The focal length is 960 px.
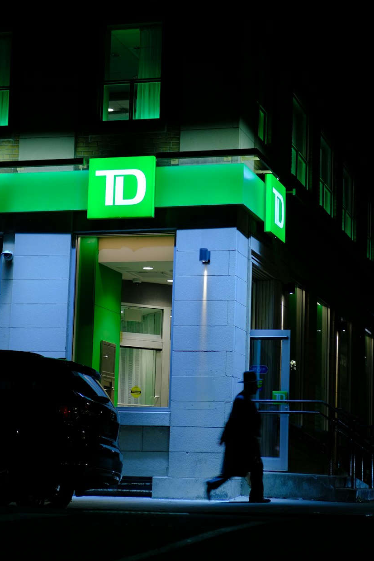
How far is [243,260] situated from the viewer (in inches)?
641

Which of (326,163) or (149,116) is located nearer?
(149,116)

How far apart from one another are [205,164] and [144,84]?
2207mm

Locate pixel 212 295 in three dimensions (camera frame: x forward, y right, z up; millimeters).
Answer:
(15814, 423, -252)

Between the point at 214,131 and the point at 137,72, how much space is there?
215 cm

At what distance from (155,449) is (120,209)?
158 inches

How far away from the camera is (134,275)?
17706 mm

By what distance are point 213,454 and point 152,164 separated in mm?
4834

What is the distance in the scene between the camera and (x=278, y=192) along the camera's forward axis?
685 inches

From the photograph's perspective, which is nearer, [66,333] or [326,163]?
[66,333]

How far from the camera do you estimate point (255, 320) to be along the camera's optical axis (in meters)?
18.4

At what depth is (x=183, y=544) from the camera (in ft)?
22.3

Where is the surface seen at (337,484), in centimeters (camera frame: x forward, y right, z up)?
(1547, 243, -329)

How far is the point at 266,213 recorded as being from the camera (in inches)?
664

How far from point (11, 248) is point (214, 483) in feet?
21.0

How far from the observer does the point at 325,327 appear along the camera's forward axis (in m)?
24.0

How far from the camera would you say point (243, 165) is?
51.7 feet

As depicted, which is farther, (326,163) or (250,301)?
(326,163)

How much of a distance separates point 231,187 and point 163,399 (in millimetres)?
3912

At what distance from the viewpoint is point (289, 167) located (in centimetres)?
1986

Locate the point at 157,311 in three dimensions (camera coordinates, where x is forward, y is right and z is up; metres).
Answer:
(17.96, -0.55, -0.58)
